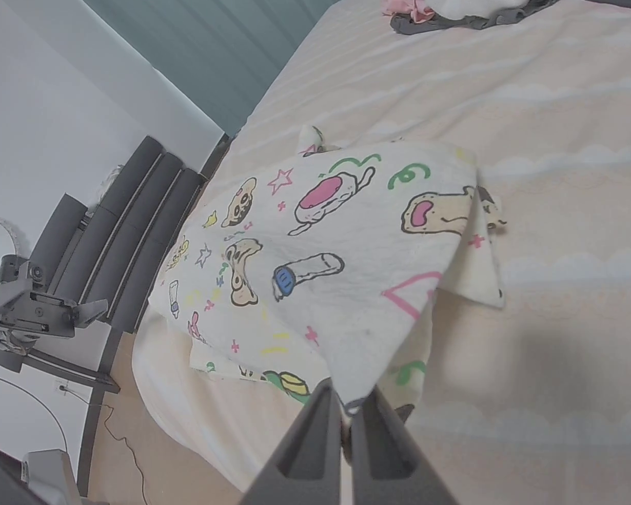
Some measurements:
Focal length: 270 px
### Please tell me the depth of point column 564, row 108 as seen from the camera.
130 mm

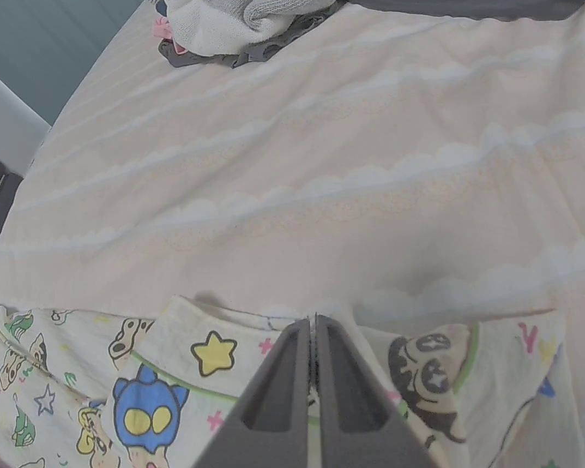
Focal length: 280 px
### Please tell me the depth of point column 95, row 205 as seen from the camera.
262 mm

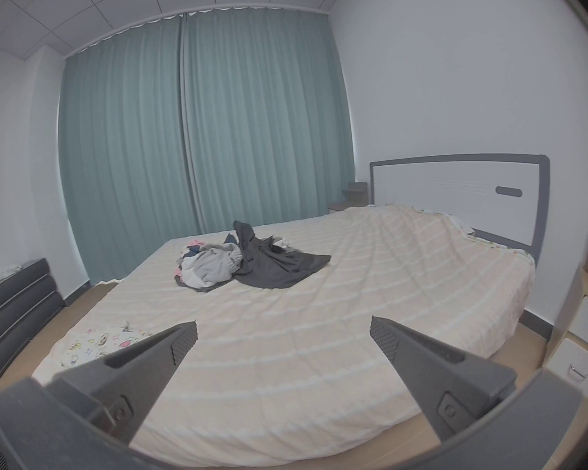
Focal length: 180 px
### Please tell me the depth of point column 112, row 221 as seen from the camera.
1413 mm

